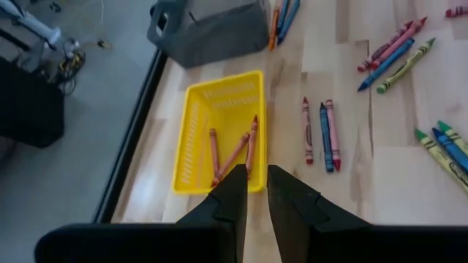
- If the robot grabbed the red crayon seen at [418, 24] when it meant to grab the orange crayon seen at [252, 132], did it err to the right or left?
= right
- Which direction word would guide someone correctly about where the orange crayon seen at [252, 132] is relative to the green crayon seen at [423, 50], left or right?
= left
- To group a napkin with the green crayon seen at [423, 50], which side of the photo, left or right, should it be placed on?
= right
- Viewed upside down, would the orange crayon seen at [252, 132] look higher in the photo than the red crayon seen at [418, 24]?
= yes
